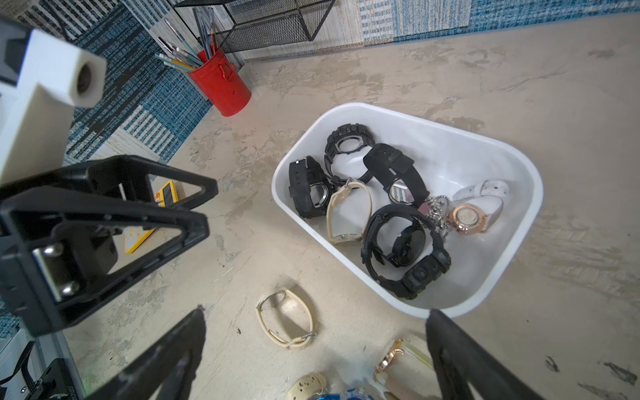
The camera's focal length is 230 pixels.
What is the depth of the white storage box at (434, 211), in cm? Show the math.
True size ≈ 25.6 cm
Edge pixels: (320, 116), (504, 269)
Apparent size = √((504 - 320)² + (269 - 116)²) = 239 px
Distance = focal length · true size / apparent size = 230 · 25.6 / 239 = 24.6 cm
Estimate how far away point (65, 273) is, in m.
0.113
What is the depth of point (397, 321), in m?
0.224
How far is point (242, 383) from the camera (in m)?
0.251
